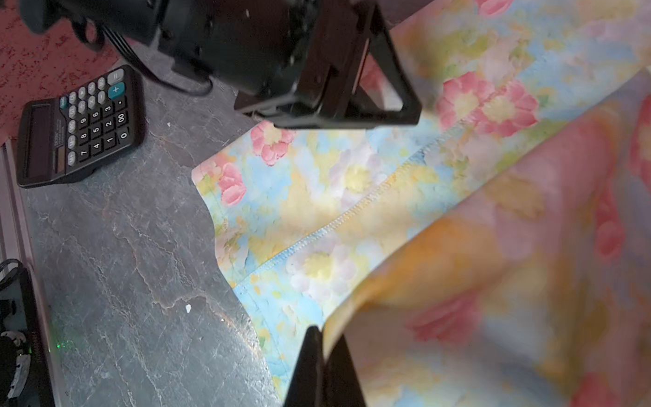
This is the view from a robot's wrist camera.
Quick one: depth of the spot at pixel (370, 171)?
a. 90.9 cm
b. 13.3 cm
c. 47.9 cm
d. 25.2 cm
d

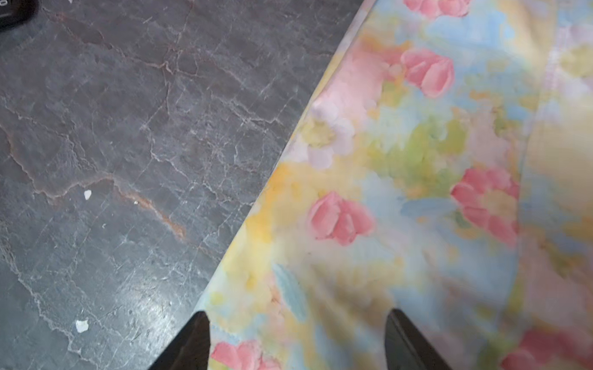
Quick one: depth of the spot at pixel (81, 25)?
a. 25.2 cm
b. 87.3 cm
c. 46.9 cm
a

